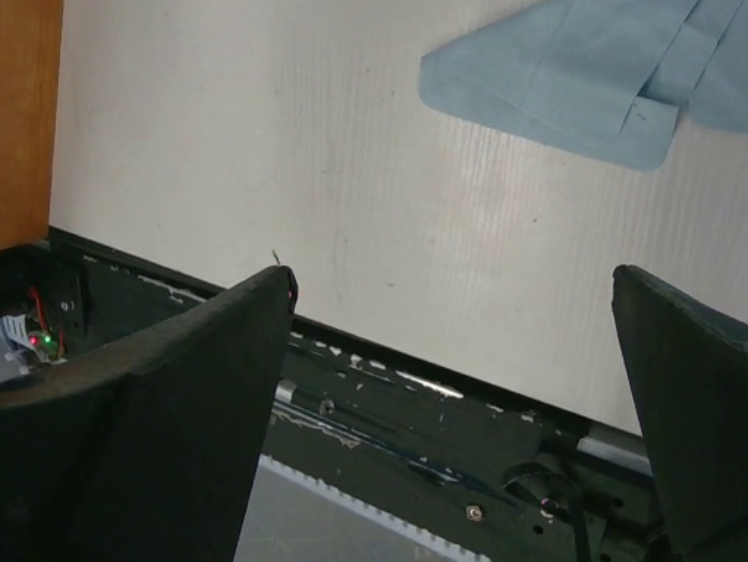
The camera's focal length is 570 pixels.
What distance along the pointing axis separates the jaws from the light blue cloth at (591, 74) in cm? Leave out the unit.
14.3
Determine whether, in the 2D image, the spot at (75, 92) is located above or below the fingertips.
above
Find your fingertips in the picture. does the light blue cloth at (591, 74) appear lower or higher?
higher
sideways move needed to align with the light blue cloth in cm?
right: 6.6
